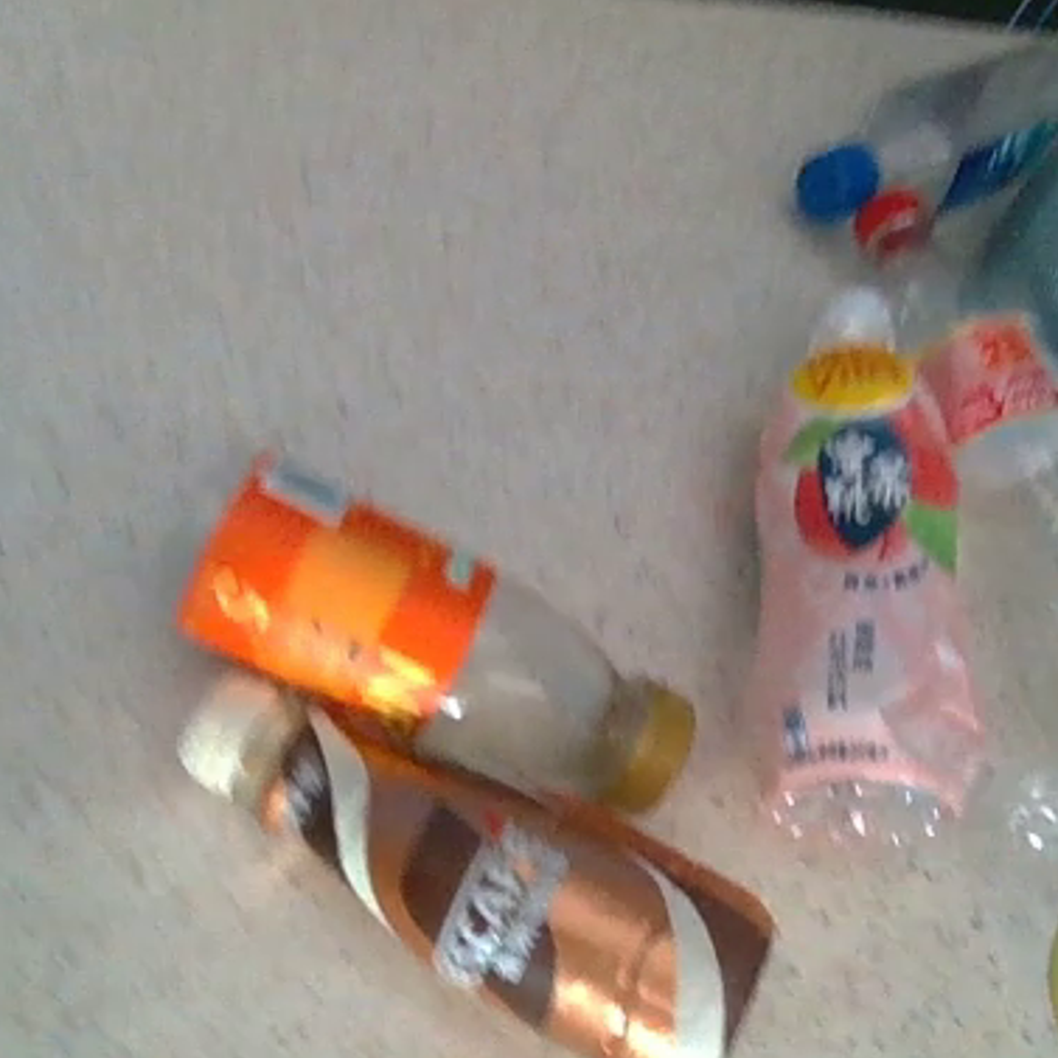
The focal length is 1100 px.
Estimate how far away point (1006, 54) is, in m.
0.514
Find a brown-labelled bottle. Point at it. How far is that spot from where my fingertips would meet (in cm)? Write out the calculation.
Where the fingertips would meet: pixel (505, 933), depth ≈ 9.3 cm
Brown-labelled bottle: pixel (551, 910), depth ≈ 26.7 cm
Ahead = object depth - fingertip depth = 26.7 - 9.3 = 17.4 cm
Right of the fingertips ≈ 1.4 cm
Down from the fingertips ≈ 5.9 cm
Straight-line distance = √(ahead² + right² + down²) = √(17.4² + 1.4² + 5.9²) = 18.4 cm
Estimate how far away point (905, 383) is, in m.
0.373
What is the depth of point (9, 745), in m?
0.314
